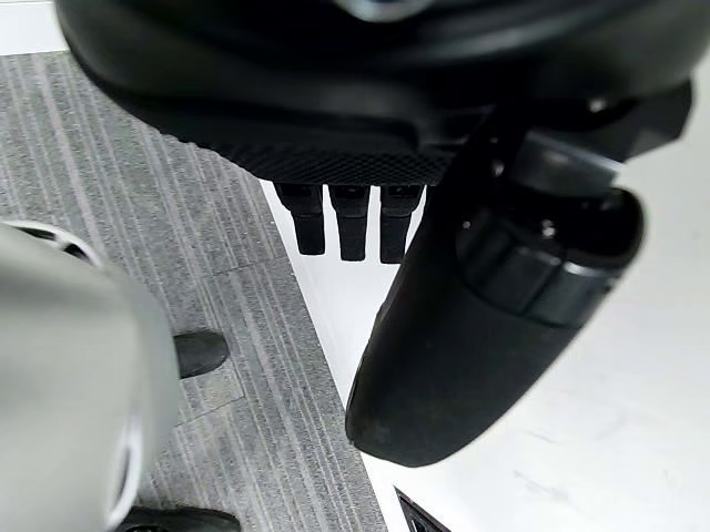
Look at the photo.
less depth (the spot at pixel [620, 427] vs the spot at pixel [624, 31]) ... spot at pixel [624, 31]
depth reading for the spot at pixel [382, 392] (centimeters) ... 6.4
sensor-to-spot at pixel [396, 181] distance (centimeters) ... 7.9
lens-to-spot at pixel [330, 169] distance (centimeters) ... 7.4
